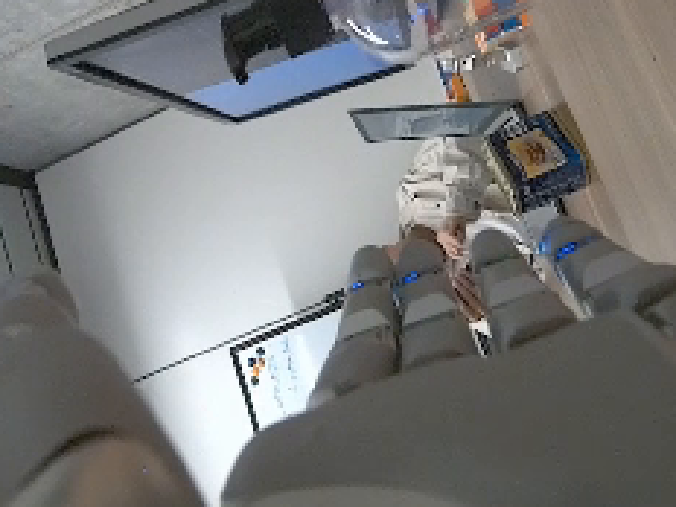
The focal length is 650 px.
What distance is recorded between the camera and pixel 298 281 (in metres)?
2.220

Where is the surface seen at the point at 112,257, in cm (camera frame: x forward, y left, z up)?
(235.9, 84.7, -1.1)

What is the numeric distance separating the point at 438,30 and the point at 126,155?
7.656 ft

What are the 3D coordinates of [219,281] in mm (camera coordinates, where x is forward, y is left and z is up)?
(2273, 424, -84)

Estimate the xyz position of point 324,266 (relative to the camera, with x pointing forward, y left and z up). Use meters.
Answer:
(2.207, 0.052, -0.035)

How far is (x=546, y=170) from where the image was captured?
2.253ft

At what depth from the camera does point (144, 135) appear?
93.49 inches

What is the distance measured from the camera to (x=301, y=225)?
2231mm

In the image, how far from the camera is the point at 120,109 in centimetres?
224.6

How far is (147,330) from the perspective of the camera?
2309 millimetres

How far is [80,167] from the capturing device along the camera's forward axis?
2414 millimetres

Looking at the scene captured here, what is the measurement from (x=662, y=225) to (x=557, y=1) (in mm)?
161

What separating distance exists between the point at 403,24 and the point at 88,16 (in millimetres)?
1716

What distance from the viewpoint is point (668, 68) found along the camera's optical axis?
0.334 metres

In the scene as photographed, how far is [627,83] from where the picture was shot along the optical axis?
393 millimetres
